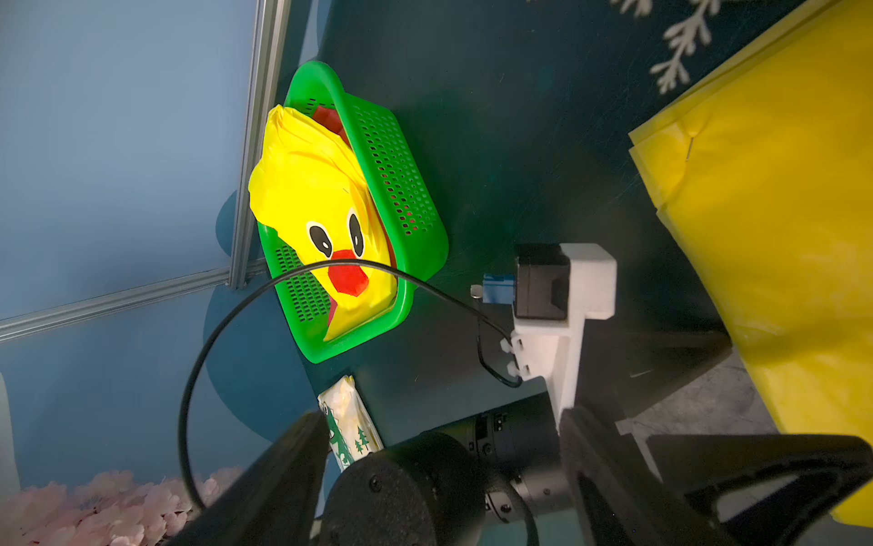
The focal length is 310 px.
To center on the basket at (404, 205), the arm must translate left.
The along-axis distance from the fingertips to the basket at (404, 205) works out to 24.2 cm.
